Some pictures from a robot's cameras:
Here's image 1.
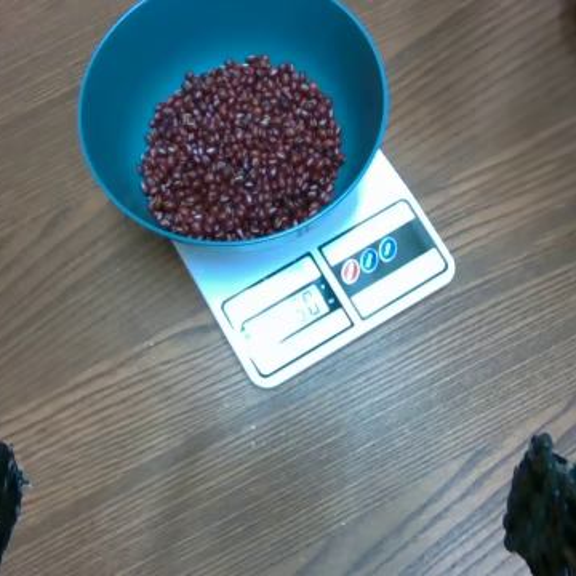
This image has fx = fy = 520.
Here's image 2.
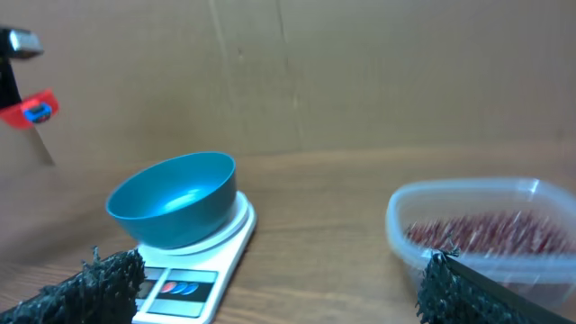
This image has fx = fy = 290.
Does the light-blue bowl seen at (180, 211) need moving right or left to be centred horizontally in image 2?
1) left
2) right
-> 2
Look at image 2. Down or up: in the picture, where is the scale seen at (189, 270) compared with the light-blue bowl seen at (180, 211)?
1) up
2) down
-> 2
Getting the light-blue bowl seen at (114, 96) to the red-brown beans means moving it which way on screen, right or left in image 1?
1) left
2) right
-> 2
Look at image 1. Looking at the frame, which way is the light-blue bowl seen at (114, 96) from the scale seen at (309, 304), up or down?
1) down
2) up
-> 2
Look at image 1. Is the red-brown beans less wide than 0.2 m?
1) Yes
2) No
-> 1
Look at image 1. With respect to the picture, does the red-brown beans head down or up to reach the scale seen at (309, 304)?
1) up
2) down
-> 2
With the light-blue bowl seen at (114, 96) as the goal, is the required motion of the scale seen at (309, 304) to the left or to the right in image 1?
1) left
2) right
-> 1
